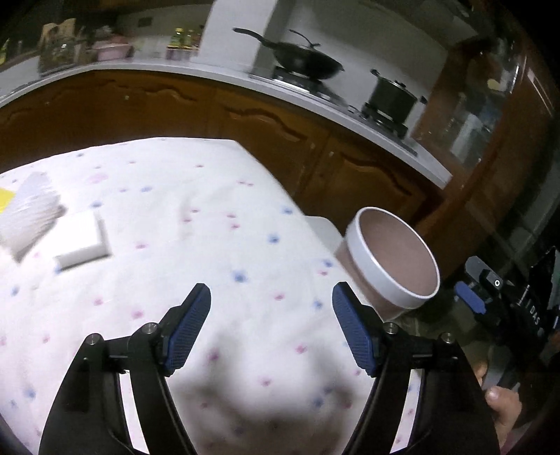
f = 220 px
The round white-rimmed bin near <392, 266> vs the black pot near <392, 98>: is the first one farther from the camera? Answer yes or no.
No
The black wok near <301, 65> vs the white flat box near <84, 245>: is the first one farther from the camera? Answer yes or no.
Yes
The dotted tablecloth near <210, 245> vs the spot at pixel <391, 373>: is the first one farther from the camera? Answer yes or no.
Yes
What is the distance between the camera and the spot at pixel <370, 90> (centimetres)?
91.8 centimetres
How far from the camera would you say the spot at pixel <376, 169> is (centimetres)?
68.5 centimetres
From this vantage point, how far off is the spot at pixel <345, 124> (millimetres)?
613 millimetres
